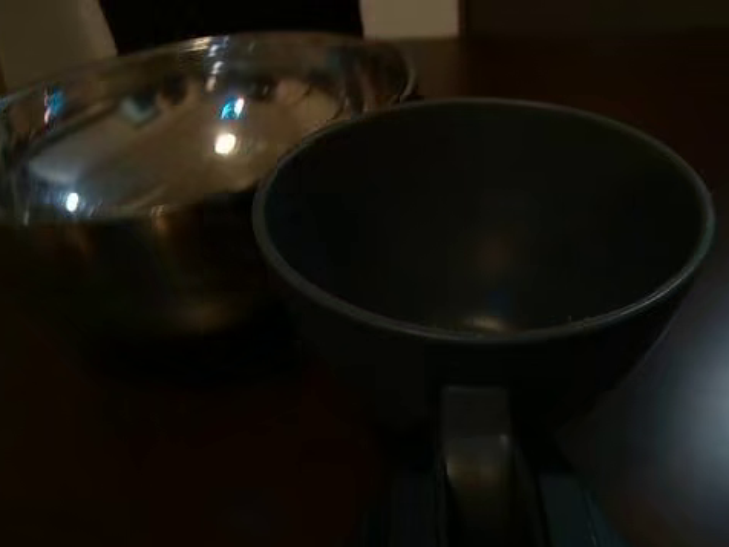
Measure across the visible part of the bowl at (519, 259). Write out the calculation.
Real size ≈ 8.0 cm
Endpoints: (271, 269), (706, 252)
Size in the image = √((706 − 271)² + (269 − 252)²) = 435 px
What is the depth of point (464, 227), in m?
0.18
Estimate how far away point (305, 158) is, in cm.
15.1
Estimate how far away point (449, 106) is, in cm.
16.8
